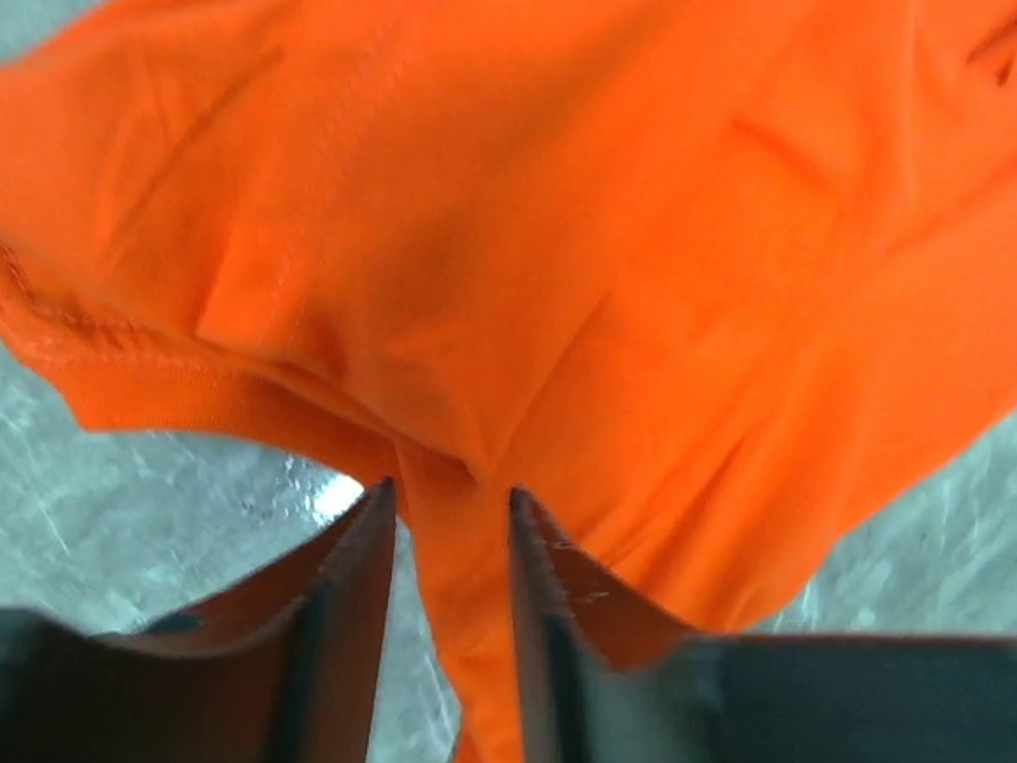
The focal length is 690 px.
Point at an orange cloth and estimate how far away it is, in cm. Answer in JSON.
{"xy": [682, 266], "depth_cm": 17.9}
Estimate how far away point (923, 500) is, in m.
0.231
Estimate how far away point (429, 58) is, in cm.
13.9
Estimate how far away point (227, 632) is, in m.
0.072
